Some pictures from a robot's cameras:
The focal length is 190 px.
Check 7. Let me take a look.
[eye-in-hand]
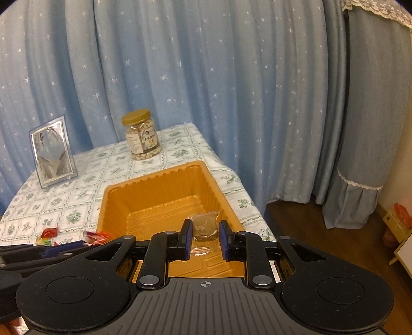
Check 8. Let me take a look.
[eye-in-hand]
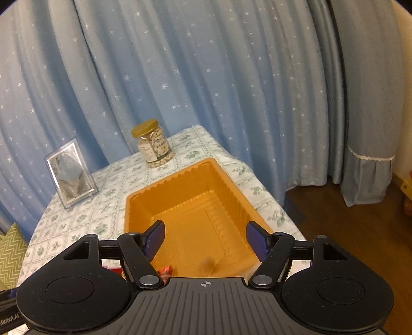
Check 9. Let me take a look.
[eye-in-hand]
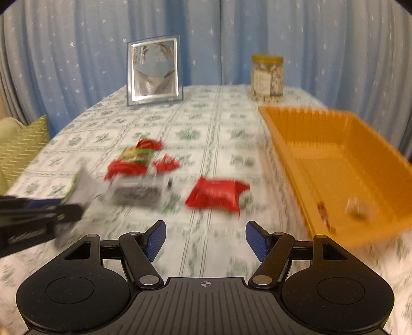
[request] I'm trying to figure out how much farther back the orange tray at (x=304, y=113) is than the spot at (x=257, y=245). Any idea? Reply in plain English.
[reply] About 7.4 inches.
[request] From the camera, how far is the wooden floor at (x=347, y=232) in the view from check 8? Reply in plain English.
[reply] That's 36.0 inches.
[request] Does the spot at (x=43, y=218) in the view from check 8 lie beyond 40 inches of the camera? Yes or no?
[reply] No.
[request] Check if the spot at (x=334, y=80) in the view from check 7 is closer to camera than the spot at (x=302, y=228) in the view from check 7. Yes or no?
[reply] Yes.
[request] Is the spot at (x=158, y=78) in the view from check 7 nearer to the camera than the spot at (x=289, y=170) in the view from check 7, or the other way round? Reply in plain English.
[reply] Should be the spot at (x=158, y=78) in the view from check 7.
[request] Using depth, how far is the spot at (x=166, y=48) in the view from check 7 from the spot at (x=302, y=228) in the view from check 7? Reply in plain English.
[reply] My estimate is 50.7 inches.
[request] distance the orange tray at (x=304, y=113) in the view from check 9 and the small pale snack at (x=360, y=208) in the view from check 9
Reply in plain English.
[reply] approx 7.6 inches
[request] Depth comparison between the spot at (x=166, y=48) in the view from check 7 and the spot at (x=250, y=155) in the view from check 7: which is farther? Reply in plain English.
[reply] The spot at (x=250, y=155) in the view from check 7 is the more distant one.
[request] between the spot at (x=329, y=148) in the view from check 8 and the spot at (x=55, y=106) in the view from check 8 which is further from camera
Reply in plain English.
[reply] Probably the spot at (x=329, y=148) in the view from check 8.
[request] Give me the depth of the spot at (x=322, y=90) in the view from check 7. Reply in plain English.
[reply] It's roughly 32.9 inches from the lens.
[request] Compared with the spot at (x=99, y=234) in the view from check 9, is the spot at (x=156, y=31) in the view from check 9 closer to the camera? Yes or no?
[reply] No.
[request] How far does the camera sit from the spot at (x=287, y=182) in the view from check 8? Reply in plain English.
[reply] Its depth is about 51.1 inches.
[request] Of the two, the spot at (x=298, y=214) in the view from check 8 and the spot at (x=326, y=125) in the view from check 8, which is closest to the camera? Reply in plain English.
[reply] The spot at (x=326, y=125) in the view from check 8 is nearer the lens.
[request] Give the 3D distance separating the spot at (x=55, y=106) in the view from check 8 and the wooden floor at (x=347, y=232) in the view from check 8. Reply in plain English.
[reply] About 67.8 inches apart.
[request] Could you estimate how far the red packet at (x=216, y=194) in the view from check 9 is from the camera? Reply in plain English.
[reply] Somewhere near 7.9 inches.
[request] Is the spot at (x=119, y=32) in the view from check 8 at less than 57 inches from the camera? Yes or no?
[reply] Yes.
